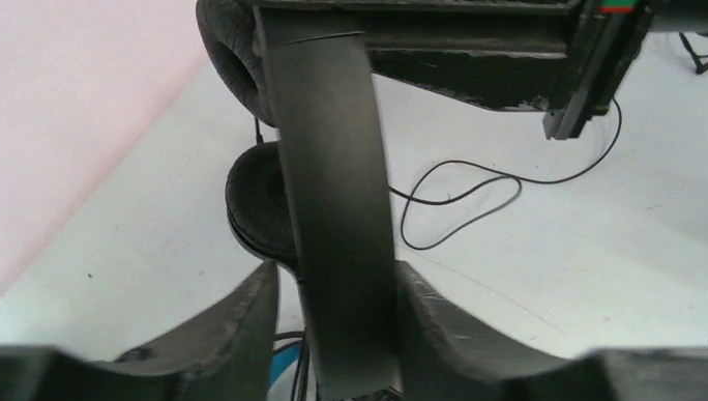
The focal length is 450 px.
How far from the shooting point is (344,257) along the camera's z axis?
11.2 cm

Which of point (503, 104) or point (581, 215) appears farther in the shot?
point (581, 215)

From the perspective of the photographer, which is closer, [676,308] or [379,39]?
[379,39]

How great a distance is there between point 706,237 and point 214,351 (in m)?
0.466

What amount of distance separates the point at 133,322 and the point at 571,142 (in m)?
0.530

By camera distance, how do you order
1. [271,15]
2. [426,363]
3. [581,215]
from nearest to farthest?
[426,363]
[271,15]
[581,215]

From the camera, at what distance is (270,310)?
4.52 inches

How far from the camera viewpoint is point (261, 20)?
0.348 ft

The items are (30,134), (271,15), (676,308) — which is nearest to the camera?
(271,15)

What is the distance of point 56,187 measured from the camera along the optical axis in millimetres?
594

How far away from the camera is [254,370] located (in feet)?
0.308

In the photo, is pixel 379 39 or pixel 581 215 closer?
pixel 379 39

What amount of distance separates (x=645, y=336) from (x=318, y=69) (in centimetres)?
39.5

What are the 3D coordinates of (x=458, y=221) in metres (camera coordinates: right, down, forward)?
(0.108, 0.022, 0.465)

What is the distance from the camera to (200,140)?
2.032 ft

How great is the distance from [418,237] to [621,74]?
36.0 cm

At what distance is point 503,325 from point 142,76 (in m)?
0.574

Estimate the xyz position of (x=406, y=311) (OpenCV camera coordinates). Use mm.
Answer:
(13, 27, 107)

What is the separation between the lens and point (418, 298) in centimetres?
10.6

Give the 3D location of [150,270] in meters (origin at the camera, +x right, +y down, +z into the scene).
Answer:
(-0.251, 0.087, 0.537)

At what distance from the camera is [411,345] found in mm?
98

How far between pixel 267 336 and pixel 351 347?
0.93 inches

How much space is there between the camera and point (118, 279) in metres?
0.544
